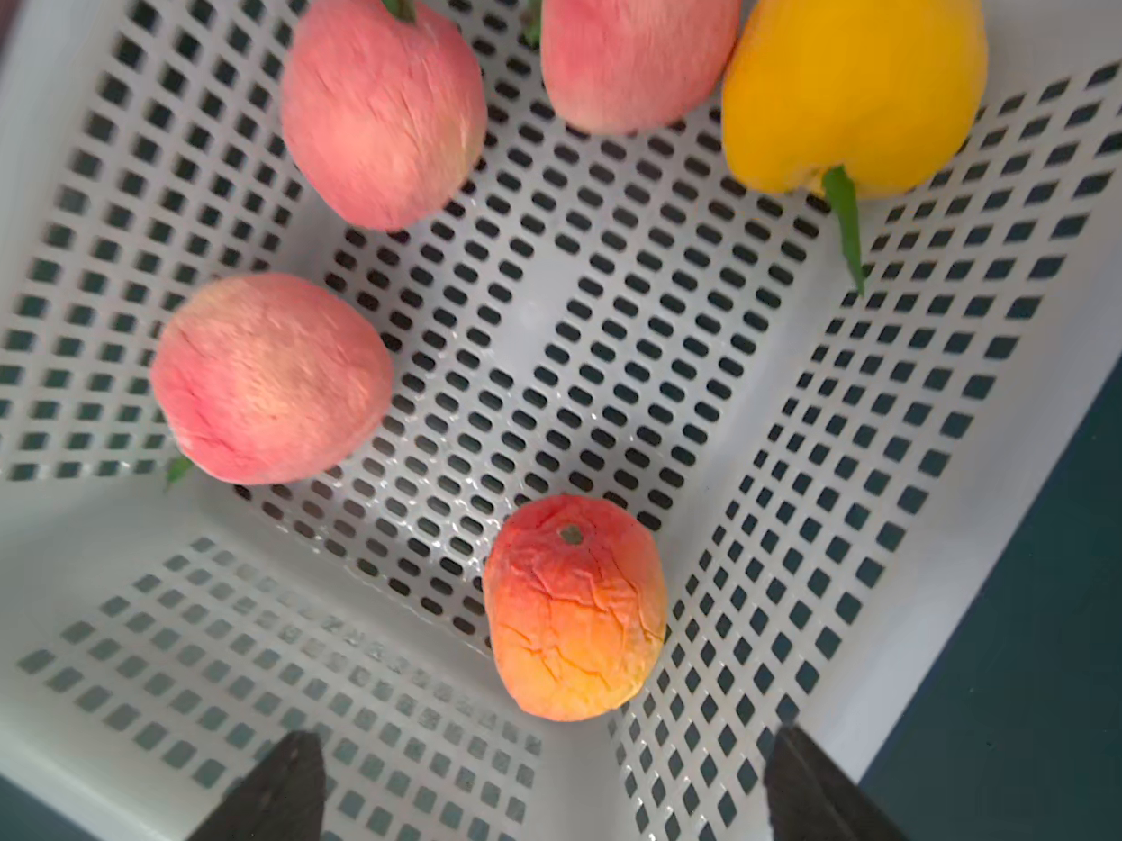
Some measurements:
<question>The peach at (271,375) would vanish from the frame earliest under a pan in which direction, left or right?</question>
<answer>Right</answer>
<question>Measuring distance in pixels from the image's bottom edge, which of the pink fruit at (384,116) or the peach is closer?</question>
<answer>The peach</answer>
